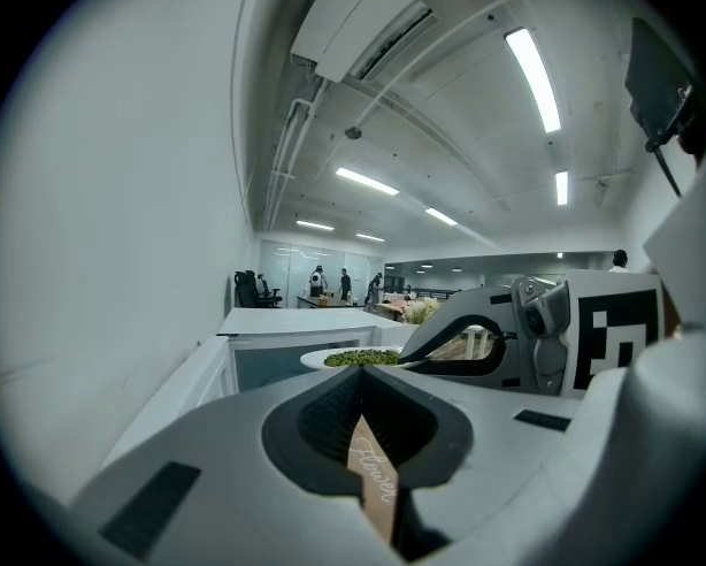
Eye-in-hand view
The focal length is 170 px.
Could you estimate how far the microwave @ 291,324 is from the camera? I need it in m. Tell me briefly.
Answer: Depth: 0.38 meters.
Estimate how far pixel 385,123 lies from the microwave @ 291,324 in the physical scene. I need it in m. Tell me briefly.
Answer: Around 3.10 meters.
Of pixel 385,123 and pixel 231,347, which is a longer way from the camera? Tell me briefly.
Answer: Pixel 385,123, I'd say.
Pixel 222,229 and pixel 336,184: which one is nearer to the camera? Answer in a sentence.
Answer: Pixel 222,229 is nearer.
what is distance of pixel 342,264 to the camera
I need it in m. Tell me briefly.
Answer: Close to 5.44 meters.
